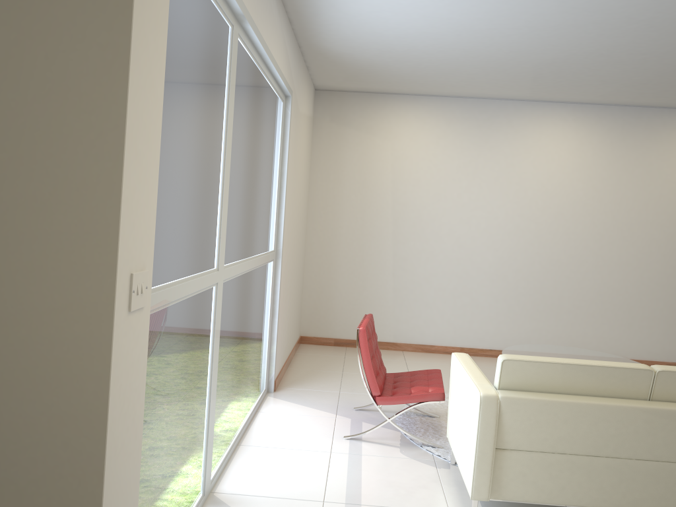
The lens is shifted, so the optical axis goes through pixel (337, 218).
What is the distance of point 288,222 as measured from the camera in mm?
5554

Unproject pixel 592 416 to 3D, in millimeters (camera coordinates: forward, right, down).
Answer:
(2953, 1286, 996)

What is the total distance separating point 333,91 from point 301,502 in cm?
516

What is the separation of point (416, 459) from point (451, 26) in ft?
10.8

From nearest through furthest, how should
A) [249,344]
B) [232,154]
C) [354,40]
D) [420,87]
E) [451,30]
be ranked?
[232,154] < [249,344] < [451,30] < [354,40] < [420,87]

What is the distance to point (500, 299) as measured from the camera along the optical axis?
7211 mm

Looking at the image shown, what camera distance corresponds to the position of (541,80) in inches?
245

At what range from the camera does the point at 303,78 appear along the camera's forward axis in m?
6.01

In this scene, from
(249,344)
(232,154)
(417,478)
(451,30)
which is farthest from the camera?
(451,30)

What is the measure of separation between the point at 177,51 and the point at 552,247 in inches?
234

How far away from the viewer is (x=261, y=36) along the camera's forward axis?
366 centimetres

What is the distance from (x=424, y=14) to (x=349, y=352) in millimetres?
4080

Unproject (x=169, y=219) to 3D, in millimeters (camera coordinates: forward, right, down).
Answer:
(2351, -679, 2)

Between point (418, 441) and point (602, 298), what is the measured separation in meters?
3.99

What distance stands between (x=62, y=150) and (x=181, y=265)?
1.10 metres

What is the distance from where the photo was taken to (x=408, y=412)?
4.87 meters

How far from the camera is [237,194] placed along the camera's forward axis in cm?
358

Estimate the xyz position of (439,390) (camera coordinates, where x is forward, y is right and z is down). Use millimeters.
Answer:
(4200, 733, 1232)

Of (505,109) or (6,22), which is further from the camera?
(505,109)

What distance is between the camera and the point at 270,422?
4.47m

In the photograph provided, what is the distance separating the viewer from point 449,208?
23.8 ft

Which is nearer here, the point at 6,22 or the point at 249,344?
the point at 6,22

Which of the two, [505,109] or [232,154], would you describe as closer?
[232,154]
